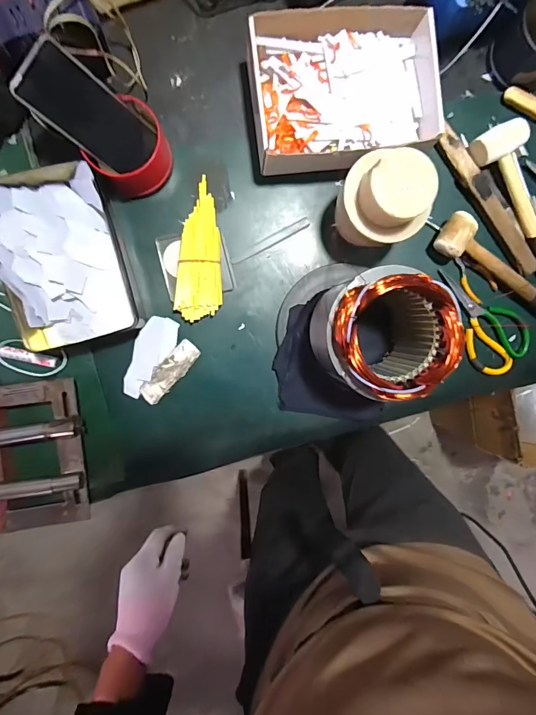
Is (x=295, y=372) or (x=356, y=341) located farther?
(x=295, y=372)

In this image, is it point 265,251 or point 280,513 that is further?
point 280,513

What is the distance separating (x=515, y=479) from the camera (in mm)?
1468

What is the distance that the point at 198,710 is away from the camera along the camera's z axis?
1.23m

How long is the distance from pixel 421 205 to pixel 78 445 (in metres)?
0.53

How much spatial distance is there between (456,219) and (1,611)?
1859 millimetres

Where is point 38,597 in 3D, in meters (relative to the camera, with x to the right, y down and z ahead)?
(-0.832, 0.866, 1.474)

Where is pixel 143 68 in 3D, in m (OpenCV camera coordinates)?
(-0.174, -0.406, 0.527)

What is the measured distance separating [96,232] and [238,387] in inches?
11.49

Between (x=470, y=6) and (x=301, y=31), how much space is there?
219 millimetres

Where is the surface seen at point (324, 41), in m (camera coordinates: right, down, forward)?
(0.078, -0.430, 0.501)

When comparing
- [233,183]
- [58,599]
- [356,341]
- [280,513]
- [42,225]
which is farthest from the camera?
[58,599]

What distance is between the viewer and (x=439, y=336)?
0.44m

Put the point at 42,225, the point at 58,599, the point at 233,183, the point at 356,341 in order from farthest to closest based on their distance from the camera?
the point at 58,599 → the point at 233,183 → the point at 42,225 → the point at 356,341

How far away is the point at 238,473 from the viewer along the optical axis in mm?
1381

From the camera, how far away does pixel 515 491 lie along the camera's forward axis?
1472 mm

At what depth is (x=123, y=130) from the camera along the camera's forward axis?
49.5cm

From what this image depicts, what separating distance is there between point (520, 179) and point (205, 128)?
0.48 metres

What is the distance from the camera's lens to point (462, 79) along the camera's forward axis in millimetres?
563

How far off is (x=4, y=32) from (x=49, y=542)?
158.2 centimetres

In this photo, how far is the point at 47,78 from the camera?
0.43 m

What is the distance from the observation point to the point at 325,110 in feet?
1.69

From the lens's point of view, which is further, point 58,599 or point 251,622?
point 58,599
